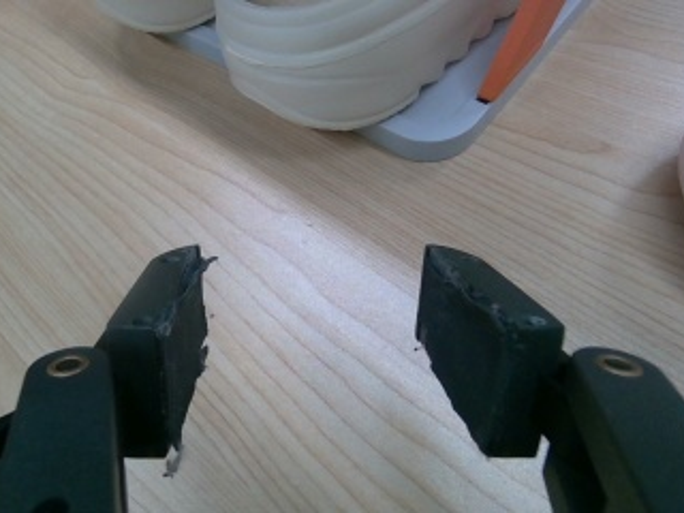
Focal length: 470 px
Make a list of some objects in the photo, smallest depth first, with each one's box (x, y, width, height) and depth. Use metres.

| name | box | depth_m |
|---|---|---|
| orange plastic stick | [479, 0, 85, 103] | 0.167 |
| gray plastic tray | [169, 0, 421, 162] | 0.186 |

